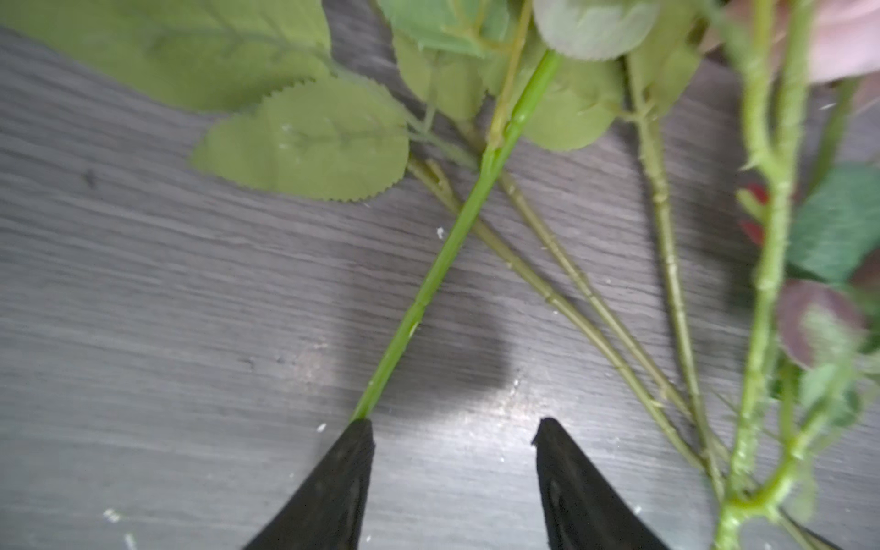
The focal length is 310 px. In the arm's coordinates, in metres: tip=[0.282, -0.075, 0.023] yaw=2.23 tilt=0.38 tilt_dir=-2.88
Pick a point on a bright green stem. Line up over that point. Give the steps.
Bright green stem: pixel (442, 266)
Going straight down, the gripper lands at: (441, 410)
Error right in the picture ≈ 0.000 m
Error up in the picture ≈ 0.049 m
Picture right, in the arm's axes = (cos(yaw), sin(yaw)) = (cos(2.23), sin(2.23)) = (-0.612, 0.790)
Picture up, in the arm's axes = (-sin(yaw), cos(yaw)) = (-0.790, -0.612)
Move = error right × picture right + error up × picture up = 0.000 × (-0.612, 0.790) + 0.049 × (-0.790, -0.612) = (-0.039, -0.030) m
Goal = tip + move = (0.282, -0.075) + (-0.039, -0.030) = (0.243, -0.105) m
Length of the move = √((-0.039)² + (-0.030)²) = 0.049 m
Lined up before moving (within 0.02 m)? 0.049 ≥ 0.02, so no
